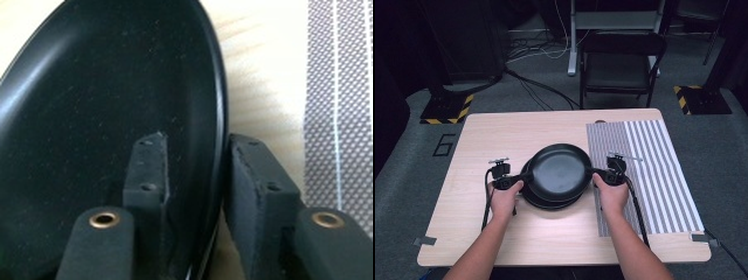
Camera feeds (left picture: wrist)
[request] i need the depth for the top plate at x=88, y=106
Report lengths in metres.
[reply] 0.207 m
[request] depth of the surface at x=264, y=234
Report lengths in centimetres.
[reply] 7.5 cm
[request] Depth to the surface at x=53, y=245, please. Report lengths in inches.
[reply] 7.1 in
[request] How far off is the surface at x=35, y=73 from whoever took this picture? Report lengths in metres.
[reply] 0.240 m
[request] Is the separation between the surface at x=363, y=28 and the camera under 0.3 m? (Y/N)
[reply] Y
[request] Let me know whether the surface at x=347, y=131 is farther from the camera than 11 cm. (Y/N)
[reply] Y
